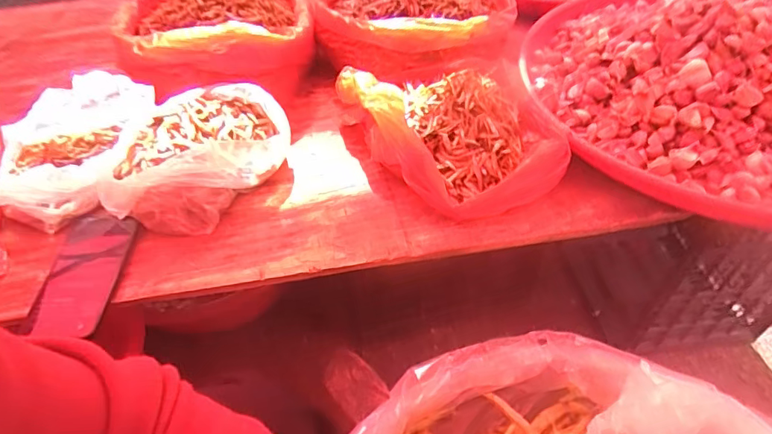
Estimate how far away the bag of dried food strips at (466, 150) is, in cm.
66.1
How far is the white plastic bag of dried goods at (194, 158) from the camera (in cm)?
64.5
